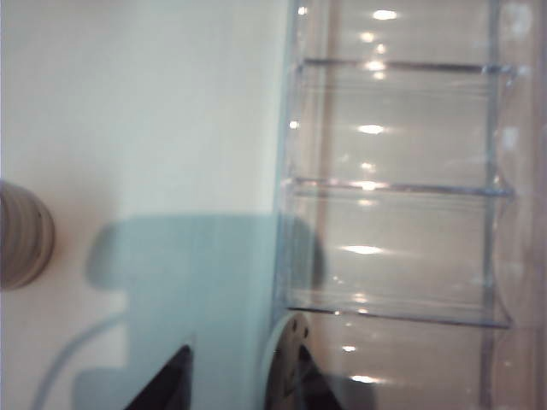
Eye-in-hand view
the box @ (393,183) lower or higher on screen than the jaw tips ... higher
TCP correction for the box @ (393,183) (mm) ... 48 right, 20 up
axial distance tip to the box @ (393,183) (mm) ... 59
